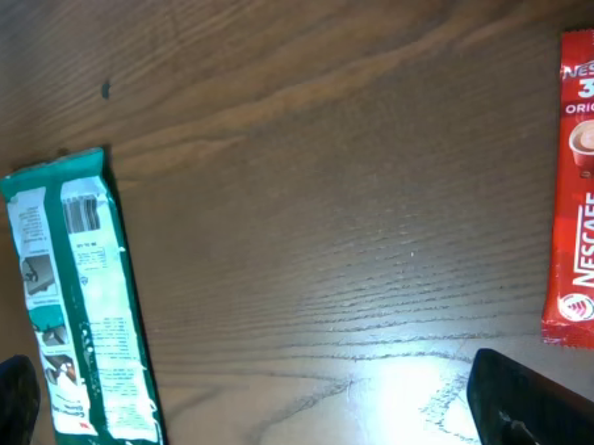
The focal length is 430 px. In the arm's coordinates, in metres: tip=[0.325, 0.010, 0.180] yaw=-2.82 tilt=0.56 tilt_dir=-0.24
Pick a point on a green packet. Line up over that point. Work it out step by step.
Green packet: at (70, 243)
Spot straight below the gripper: (395, 253)
Error right in the image ≈ -0.274 m
Error up in the image ≈ -0.014 m (as if seen from straight overhead; perspective puts the point's pixel above the landing spot)
Image right, in the arm's axes = (cos(yaw), sin(yaw)) = (cos(-2.82), sin(-2.82)) = (-0.949, -0.316)
Image up, in the arm's axes = (-sin(yaw), cos(yaw)) = (0.316, -0.949)
Move = error right × image right + error up × image up = -0.274 × (-0.949, -0.316) + (-0.014) × (0.316, -0.949) = (0.256, 0.100) m
New position = tip + move = (0.325, 0.010) + (0.256, 0.100) = (0.581, 0.110) m
Distance to move = √(0.256² + 0.100²) = 0.275 m
Lined up to begin with (within 0.02 m)? 0.275 ≥ 0.02, so no
